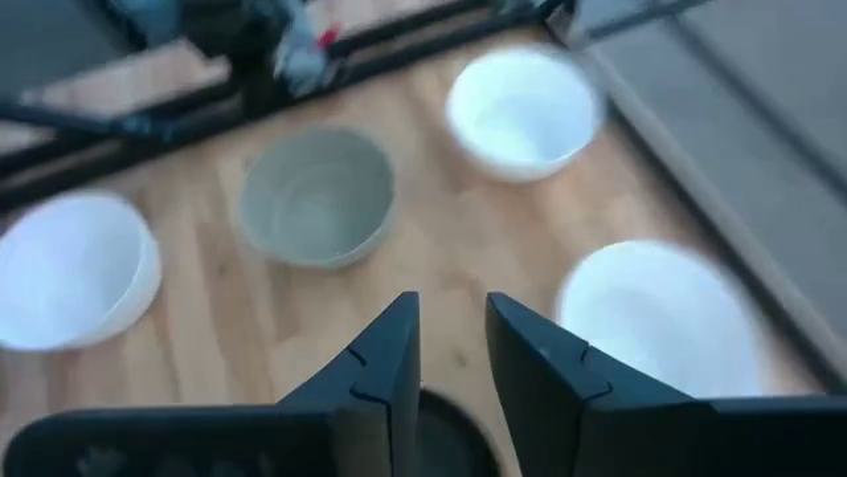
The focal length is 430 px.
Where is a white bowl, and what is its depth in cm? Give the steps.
Position in the image: (524, 104)
Edges: (467, 149), (580, 70)
Size in the image = sqrt((580 - 467)^2 + (149 - 70)^2) = 138 px
True size ≈ 15.9 cm
Depth = focal length * true size / size in the image = 430 * 15.9 / 138 = 49.5 cm
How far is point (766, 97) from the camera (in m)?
1.607
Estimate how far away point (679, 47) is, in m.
1.739
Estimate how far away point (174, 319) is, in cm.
44.8
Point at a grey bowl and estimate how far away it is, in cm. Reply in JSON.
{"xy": [319, 184], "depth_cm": 50.2}
